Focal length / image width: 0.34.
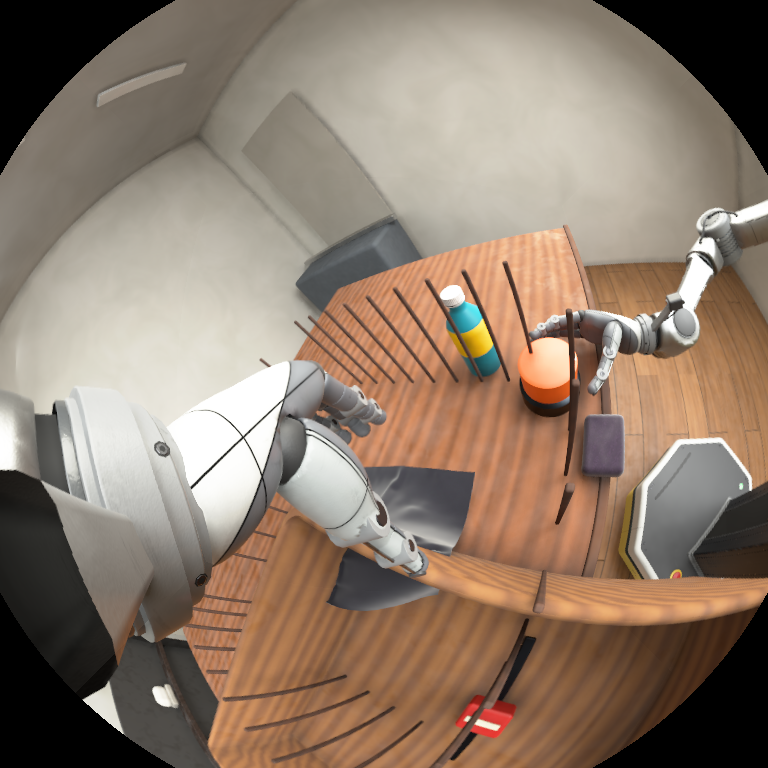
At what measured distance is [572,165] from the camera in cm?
84.5

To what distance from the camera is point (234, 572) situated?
526 mm

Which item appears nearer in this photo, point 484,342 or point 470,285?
point 470,285

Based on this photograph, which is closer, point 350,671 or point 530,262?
point 350,671

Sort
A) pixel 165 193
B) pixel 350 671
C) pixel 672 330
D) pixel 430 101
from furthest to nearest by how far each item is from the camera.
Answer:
pixel 165 193, pixel 430 101, pixel 350 671, pixel 672 330

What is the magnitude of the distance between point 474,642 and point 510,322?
0.57 m

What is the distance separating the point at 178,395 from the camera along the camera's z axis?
4.631 ft

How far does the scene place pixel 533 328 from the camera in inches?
18.07

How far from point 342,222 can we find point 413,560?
2199mm

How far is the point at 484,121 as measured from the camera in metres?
0.85

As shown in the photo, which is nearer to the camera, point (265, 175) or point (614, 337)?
point (614, 337)

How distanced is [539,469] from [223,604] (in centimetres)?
88.0

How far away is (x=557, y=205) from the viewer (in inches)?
43.88

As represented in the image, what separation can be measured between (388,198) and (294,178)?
763 millimetres

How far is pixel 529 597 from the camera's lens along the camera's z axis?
10.7 cm

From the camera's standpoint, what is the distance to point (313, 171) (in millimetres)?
1426

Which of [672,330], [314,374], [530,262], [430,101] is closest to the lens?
[314,374]

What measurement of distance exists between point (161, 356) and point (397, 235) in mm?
1796

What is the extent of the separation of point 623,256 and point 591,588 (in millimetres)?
2059

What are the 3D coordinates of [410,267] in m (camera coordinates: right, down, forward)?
(0.097, -0.426, 0.895)

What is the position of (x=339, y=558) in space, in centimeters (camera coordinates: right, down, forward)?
(-6.1, 24.1, 30.5)

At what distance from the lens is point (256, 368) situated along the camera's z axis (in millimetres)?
1896

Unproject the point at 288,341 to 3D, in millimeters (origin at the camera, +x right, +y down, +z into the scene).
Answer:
(-813, -362, 2123)
